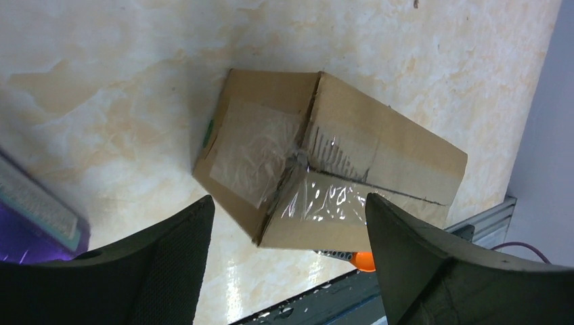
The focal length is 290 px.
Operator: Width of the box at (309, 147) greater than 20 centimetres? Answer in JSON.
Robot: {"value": false}
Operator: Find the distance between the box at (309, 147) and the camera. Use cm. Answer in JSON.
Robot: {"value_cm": 14.2}
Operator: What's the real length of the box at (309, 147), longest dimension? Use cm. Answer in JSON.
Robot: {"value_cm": 20.2}
